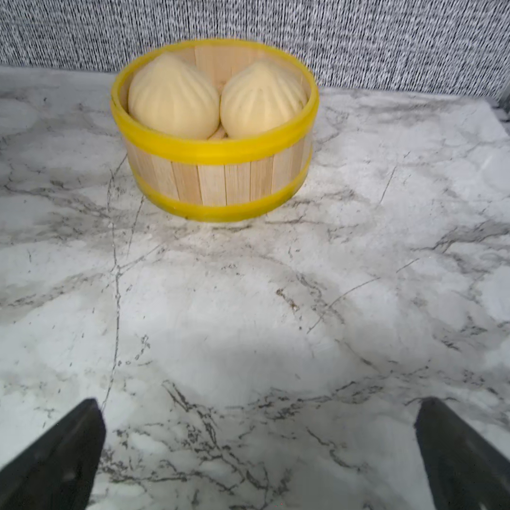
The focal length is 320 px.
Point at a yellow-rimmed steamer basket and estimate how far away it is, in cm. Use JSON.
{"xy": [207, 180], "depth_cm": 21.5}
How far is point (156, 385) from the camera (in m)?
0.172
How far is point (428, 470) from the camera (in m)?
0.093
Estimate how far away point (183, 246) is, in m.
0.229
